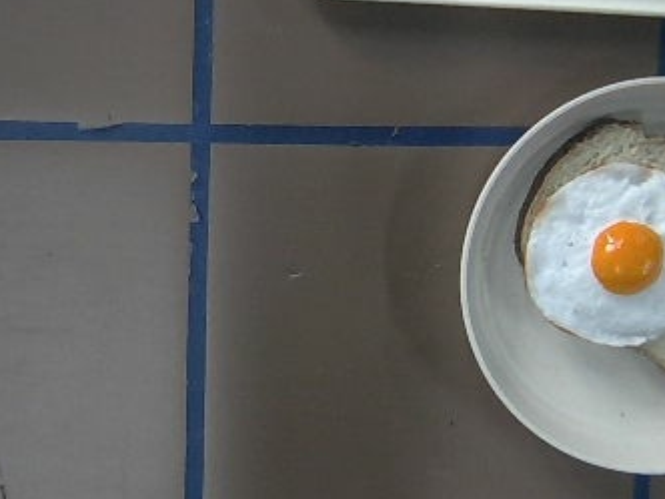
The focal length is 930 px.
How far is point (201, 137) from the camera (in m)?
0.485
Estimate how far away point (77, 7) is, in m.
0.481
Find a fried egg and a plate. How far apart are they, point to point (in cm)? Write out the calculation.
Fried egg: pixel (617, 261), depth ≈ 45.2 cm
Plate: pixel (599, 403), depth ≈ 48.7 cm
Offset in the image plane ≈ 7.6 cm
Depth offset = 48.7 - 45.2 = 3.5 cm
Total distance = √(offset in the image plane² + depth offset²) = √(7.6² + 3.5²) = 8.4 cm
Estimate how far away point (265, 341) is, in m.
0.493
